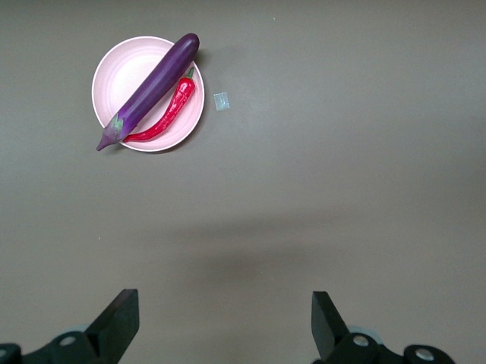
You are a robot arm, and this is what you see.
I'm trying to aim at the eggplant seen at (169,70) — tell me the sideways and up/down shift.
left by 11.5cm; up by 22.4cm
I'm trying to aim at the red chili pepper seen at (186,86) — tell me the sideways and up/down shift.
left by 9.3cm; up by 20.3cm
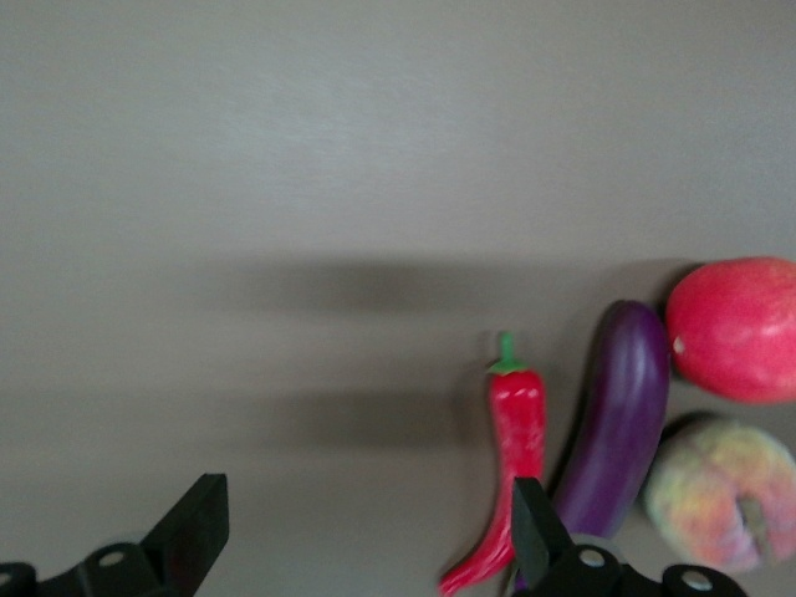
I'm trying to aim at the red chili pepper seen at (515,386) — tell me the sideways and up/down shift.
right by 7.3cm; up by 0.8cm
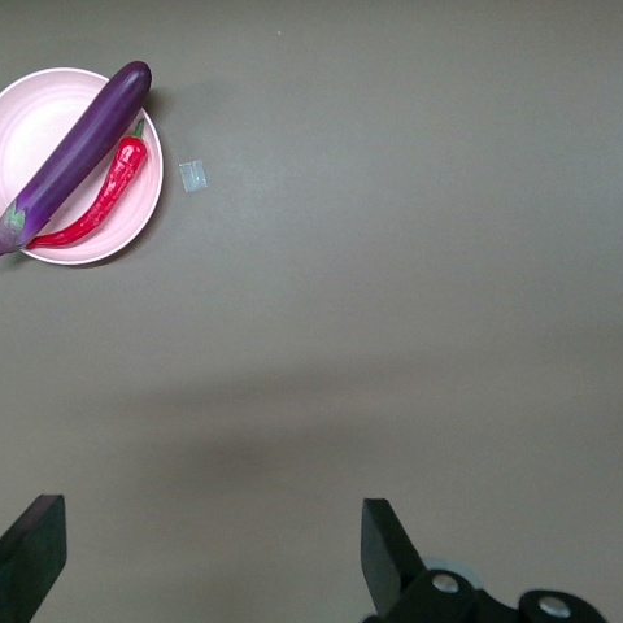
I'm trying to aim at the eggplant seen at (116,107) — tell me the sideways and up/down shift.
left by 11.7cm; up by 23.6cm
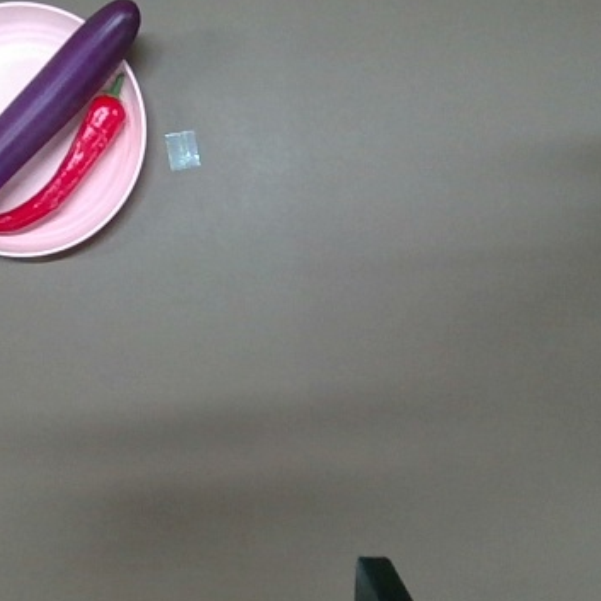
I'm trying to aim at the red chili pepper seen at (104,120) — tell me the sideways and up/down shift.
left by 7.0cm; up by 18.6cm
